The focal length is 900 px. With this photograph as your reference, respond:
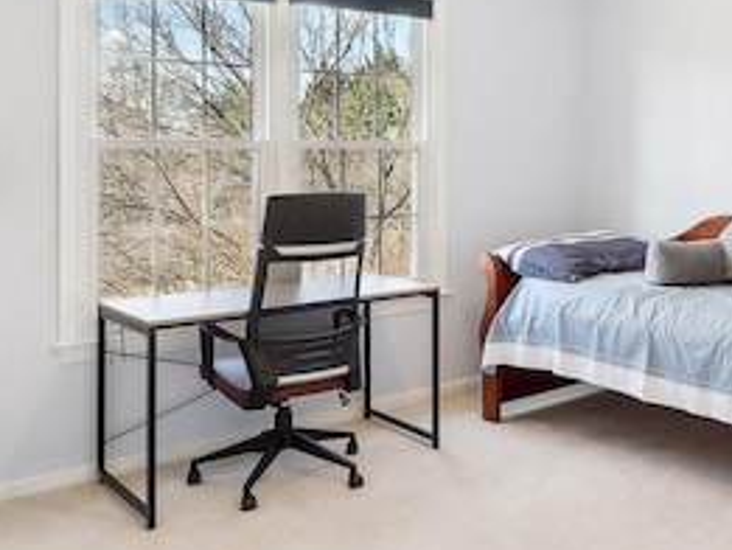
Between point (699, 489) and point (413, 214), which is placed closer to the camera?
point (699, 489)

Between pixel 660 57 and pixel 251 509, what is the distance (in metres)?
2.96

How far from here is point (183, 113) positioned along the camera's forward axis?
4.02 m

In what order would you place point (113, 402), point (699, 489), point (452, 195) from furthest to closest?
1. point (452, 195)
2. point (113, 402)
3. point (699, 489)

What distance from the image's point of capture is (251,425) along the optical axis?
4.25 meters

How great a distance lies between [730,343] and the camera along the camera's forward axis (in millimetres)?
3166

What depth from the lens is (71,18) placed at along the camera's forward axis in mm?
3647

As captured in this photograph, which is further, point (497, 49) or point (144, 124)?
point (497, 49)

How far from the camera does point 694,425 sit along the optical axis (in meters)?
4.07

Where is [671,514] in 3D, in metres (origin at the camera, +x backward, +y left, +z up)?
(-3.12, -1.07, -0.84)

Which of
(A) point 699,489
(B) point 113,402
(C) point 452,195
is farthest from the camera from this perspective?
(C) point 452,195

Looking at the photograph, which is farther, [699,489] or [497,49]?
[497,49]

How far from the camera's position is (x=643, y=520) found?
3.09m

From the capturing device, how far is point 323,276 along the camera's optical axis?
13.7 ft

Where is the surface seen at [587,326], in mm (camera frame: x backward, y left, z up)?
(-3768, -938, -225)

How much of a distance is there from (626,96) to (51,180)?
9.35 feet

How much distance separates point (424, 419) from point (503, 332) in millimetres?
566

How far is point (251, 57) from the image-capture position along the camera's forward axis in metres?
4.14

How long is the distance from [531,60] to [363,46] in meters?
1.01

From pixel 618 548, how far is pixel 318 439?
1541mm

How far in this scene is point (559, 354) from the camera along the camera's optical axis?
3918 millimetres

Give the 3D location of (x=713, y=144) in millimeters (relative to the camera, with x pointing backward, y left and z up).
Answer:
(-4309, -1760, 650)

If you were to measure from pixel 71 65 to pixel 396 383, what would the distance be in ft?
6.69
